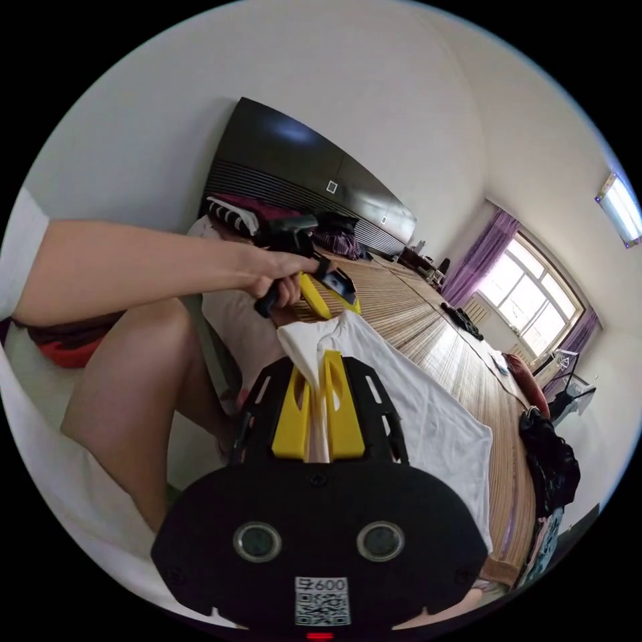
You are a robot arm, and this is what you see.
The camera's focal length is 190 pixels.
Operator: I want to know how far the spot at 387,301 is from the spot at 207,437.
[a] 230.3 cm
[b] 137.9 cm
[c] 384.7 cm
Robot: [b]
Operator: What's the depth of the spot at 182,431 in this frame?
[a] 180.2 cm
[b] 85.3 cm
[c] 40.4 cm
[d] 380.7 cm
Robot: [b]
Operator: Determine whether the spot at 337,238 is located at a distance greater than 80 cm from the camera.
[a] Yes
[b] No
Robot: [a]
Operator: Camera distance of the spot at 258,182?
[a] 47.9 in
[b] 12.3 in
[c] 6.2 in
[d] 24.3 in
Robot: [a]
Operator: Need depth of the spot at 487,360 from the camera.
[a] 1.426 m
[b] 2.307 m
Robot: [a]
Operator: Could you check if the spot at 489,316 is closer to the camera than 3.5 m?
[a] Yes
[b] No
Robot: [b]
